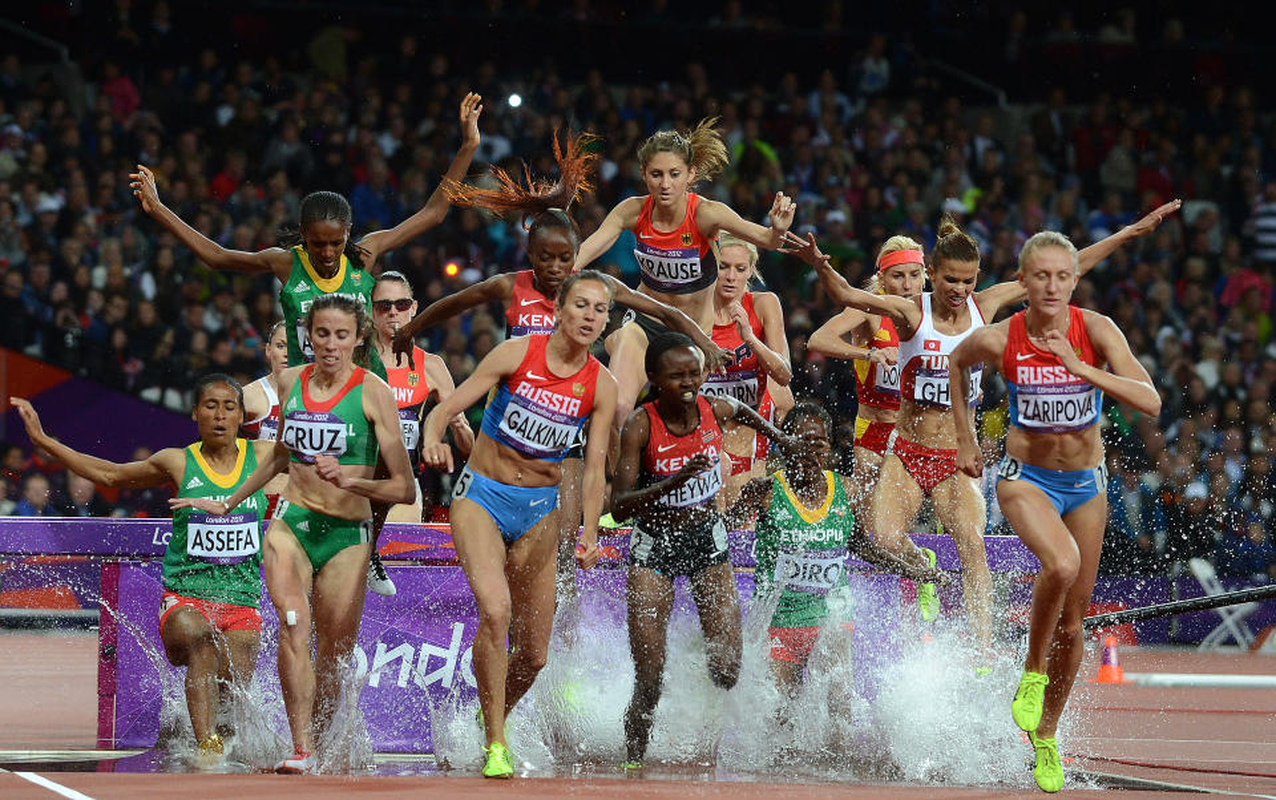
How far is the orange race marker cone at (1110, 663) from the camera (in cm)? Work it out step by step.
Edges: (1112, 635), (1109, 684)
Physical size ≈ 38.1 cm
Size in the image = √((1112 - 1109)² + (684 - 635)²) = 49 px
Focal length ≈ 3300 px
Depth = focal length × physical size / size in the image = 3300 × 38.1 / 49 = 2565.9 cm
